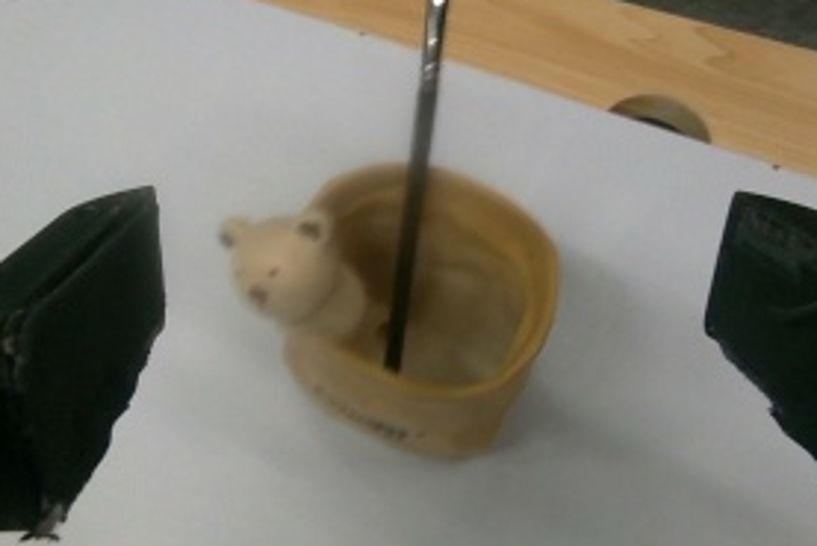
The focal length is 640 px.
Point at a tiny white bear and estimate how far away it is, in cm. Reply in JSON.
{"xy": [296, 278], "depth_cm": 15.0}
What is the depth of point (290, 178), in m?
0.29
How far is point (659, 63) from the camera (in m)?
0.33
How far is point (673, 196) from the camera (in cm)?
26.4
